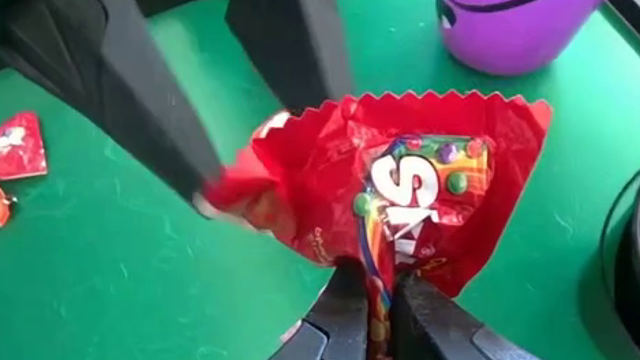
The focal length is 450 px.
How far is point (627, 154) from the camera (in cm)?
35.8
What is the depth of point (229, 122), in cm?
39.9
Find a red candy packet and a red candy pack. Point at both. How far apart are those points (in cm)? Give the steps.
Red candy packet: pixel (382, 180), depth ≈ 9.2 cm
Red candy pack: pixel (0, 156), depth ≈ 38.4 cm
Gap across the image ≈ 31.4 cm
Depth gap = 38.4 − 9.2 = 29.2 cm
Total distance = √(gap across the image² + depth gap²) = √(31.4² + 29.2²) = 42.9 cm
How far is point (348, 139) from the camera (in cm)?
9.3
